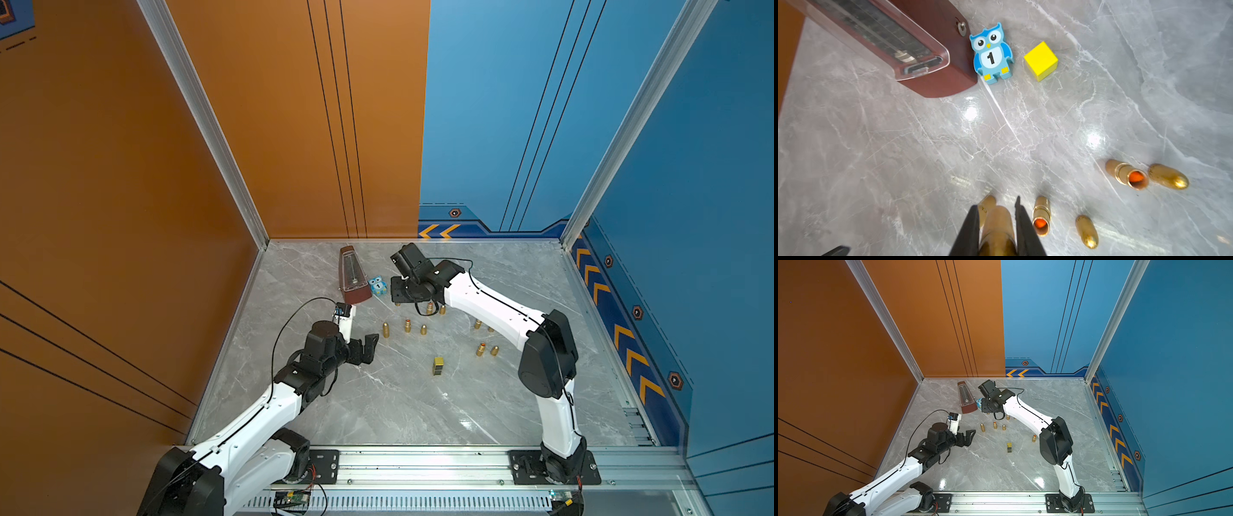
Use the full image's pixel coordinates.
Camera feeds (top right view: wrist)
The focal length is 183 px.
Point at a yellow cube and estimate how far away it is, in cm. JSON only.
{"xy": [1040, 61], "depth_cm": 21.7}
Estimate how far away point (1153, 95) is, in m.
0.21
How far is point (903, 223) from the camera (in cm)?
27.4
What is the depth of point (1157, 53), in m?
0.21
